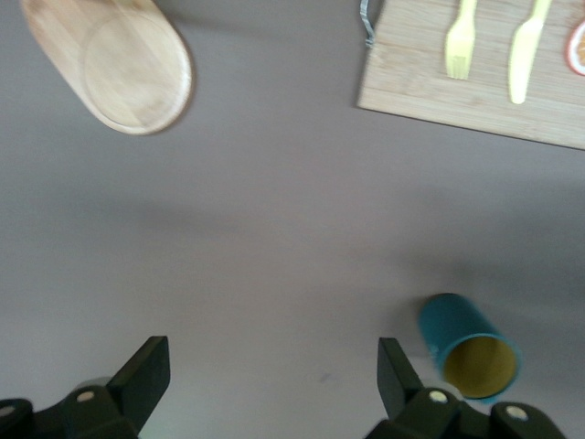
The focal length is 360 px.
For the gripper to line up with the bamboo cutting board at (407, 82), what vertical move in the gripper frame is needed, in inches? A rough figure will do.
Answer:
8 in up
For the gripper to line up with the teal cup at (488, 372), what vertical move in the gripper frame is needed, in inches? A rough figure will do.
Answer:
5 in down
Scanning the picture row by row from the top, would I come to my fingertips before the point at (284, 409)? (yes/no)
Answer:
Yes
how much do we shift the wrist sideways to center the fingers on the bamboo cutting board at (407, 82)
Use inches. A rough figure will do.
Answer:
5 in right
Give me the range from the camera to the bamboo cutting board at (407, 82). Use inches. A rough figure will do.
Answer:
15 in
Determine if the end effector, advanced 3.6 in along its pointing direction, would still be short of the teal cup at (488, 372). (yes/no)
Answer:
Yes
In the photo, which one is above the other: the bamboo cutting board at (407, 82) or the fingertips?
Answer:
The bamboo cutting board at (407, 82)
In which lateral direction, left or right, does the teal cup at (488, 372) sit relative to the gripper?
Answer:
Right
